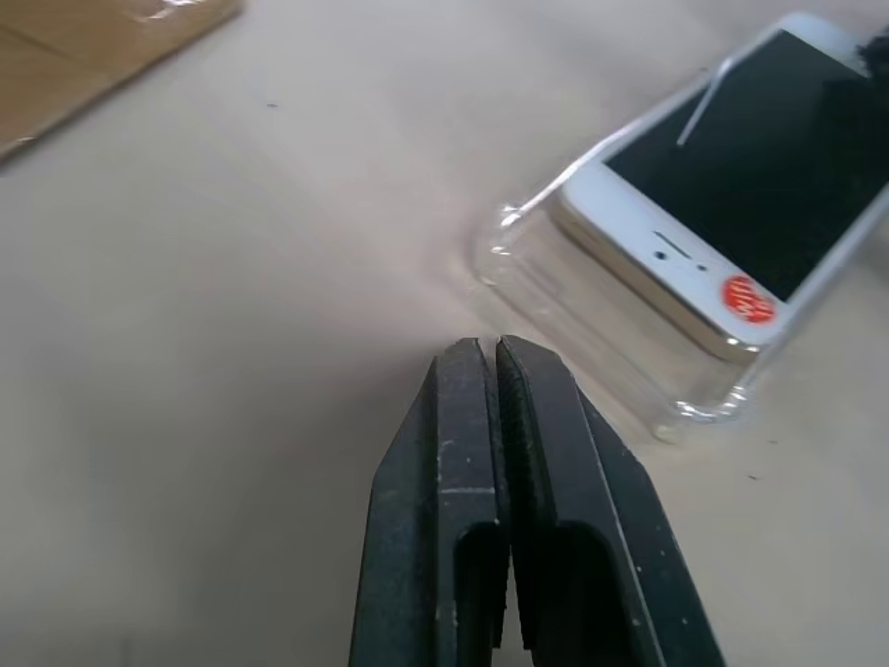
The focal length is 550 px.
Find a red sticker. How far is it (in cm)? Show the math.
Pixel: (748, 305)
Endpoints: (725, 281), (769, 322)
Apparent size = √((769 − 725)² + (322 − 281)²) = 60 px
Actual size ≈ 1.2 cm
Distance = focal length × actual size ÷ apparent size = 550 × 1.2 ÷ 60 = 11.0 cm
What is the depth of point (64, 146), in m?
0.115
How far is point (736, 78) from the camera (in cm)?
15.3
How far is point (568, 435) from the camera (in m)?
0.066
